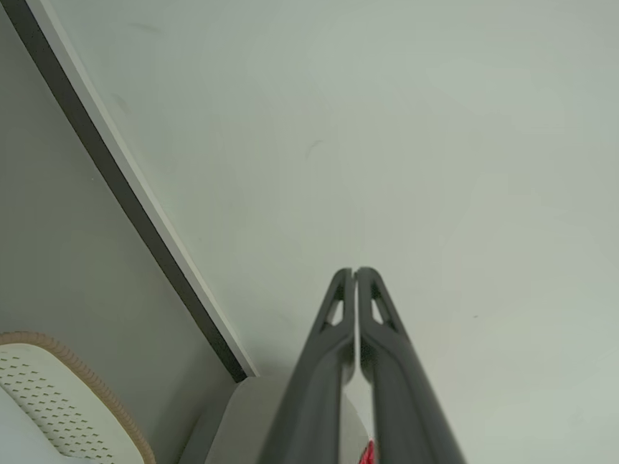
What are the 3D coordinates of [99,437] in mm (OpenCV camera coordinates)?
(-254, 249, 425)

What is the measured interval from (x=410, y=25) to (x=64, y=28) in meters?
0.479

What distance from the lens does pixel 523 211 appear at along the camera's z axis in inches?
21.36

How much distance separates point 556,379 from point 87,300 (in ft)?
3.146

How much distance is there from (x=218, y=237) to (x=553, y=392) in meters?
0.842

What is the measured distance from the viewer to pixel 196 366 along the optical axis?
78.0cm

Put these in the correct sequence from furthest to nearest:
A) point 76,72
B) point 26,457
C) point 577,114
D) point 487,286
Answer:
point 487,286 > point 76,72 > point 577,114 > point 26,457

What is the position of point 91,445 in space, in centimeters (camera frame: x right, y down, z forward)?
(-26.8, 26.3, 43.0)

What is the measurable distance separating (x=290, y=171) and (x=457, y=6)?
1.050 feet

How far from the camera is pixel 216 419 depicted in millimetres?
670

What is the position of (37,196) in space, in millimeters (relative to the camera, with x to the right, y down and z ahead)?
(-389, -50, 533)

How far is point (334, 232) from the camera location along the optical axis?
625mm

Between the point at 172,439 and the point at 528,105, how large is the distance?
84.4 centimetres

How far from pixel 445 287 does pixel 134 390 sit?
23.42 inches

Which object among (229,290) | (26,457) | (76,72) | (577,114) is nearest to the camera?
(26,457)

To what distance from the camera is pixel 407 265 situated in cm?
63.7

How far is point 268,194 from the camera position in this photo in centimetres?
60.8

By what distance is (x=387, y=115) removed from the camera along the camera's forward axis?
50.6 centimetres

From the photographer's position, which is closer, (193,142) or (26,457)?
(26,457)

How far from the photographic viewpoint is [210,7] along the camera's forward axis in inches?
18.79

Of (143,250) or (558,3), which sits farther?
(143,250)

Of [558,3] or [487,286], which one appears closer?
[558,3]

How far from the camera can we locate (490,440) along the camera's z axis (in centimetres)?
88.8
